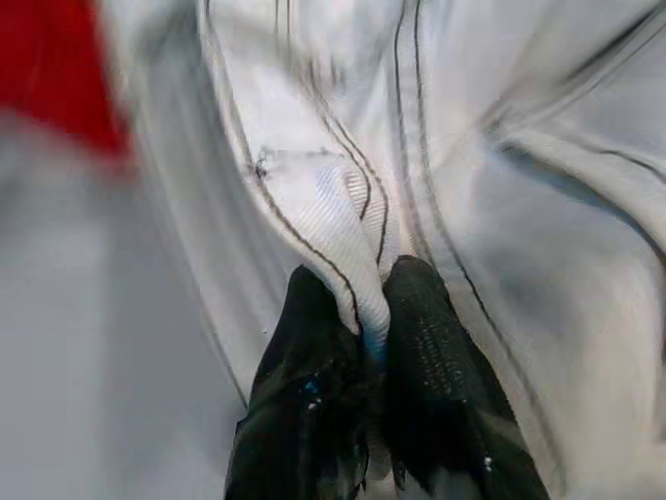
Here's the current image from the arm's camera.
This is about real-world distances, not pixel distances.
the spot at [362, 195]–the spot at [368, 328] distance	30 mm.
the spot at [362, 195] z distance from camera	86 mm.
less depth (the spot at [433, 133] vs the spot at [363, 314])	The spot at [363, 314].
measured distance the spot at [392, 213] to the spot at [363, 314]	30 mm.
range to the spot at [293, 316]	67 mm.
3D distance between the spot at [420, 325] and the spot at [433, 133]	68 mm.
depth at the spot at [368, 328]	68 mm.
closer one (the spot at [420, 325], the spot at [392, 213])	The spot at [420, 325].
